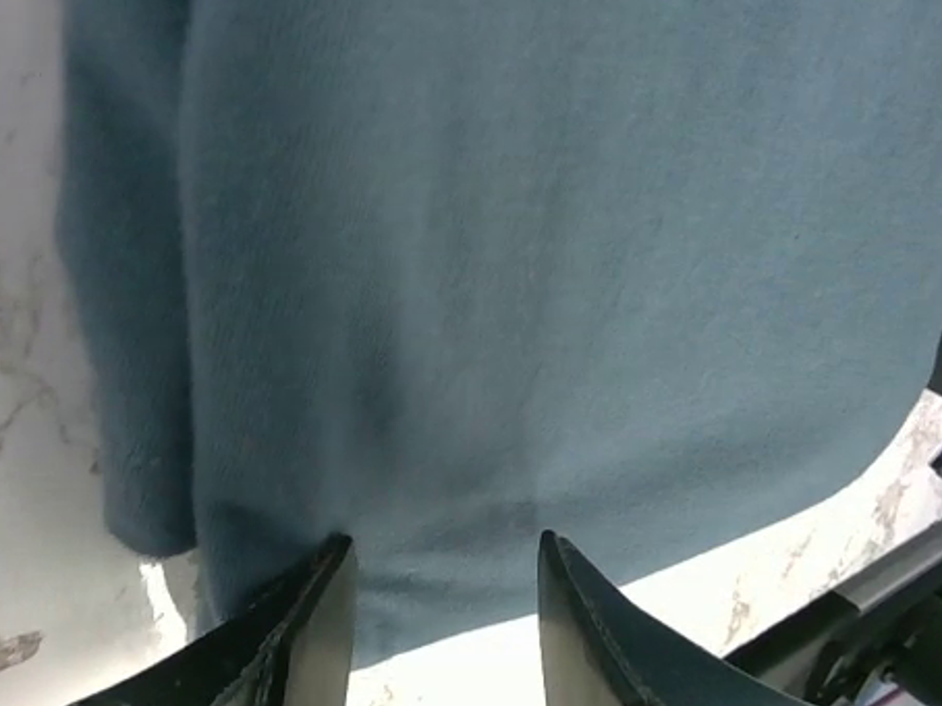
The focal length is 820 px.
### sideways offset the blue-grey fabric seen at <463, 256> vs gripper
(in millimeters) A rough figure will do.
right 4 millimetres

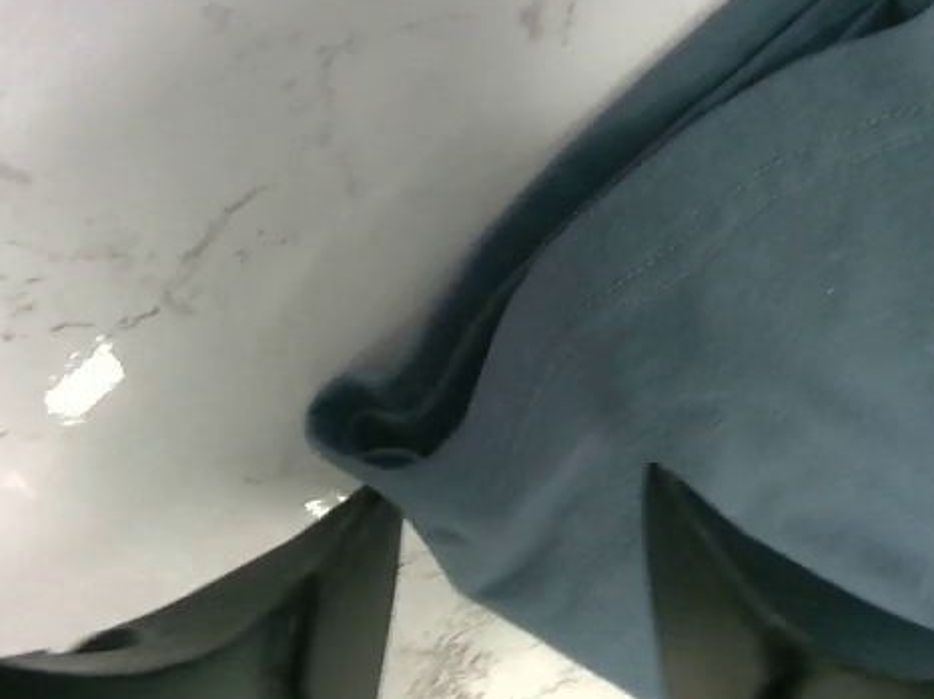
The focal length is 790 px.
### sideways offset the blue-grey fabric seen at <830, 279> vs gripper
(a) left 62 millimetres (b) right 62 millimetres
b

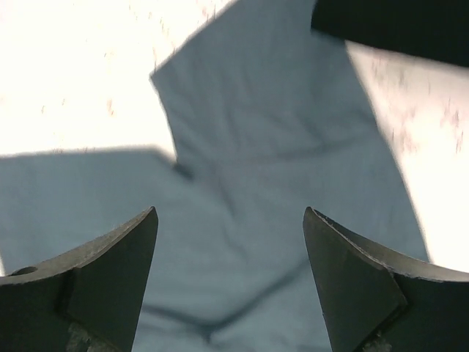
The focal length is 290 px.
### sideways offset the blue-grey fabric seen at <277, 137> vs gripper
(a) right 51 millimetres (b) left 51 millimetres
a

